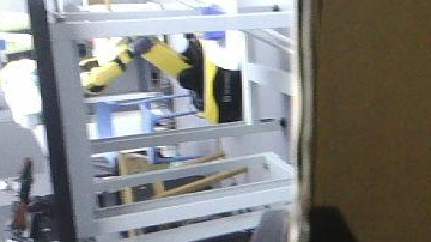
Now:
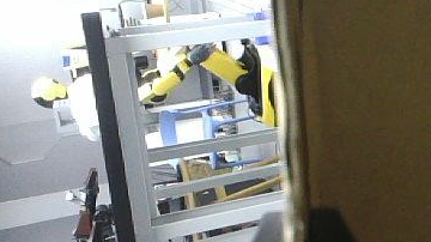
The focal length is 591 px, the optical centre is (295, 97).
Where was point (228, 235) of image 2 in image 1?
[168, 231]
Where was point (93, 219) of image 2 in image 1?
[28, 211]
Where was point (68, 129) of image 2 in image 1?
[1, 116]
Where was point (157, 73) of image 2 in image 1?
[95, 62]
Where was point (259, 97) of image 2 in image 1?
[202, 93]
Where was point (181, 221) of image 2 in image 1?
[123, 215]
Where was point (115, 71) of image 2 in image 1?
[59, 58]
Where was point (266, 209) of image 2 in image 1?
[212, 202]
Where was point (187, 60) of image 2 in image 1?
[128, 51]
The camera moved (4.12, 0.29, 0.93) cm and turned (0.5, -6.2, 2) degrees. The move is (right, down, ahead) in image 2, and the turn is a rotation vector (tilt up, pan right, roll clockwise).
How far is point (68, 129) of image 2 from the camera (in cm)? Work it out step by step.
Match in image 1: (1, 116)
Lens distortion: small
With the camera's turn undone = (1, 116) rotated by (-0.5, 6.2, -2) degrees = (78, 129)
Disparity in x = 78 − 68 = 10 px
Pixels from centre = 78 − 295 = -217 px
Depth = (focal length × move right − pixels from centre × move ahead) / disparity = (591 × 4.12 − (-217) × 0.93) / 10 = (2434.92 − (-201.81)) / 10 = 2636.73 / 10 = 263.7 cm
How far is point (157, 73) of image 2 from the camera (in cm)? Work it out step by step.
Match in image 1: (95, 62)
Lens distortion: small
With the camera's turn undone = (95, 62) rotated by (-0.5, 6.2, -2) degrees = (163, 74)
Disparity in x = 163 − 157 = 6 px, too small to triangulate
Depth ≈ 351.0 cm
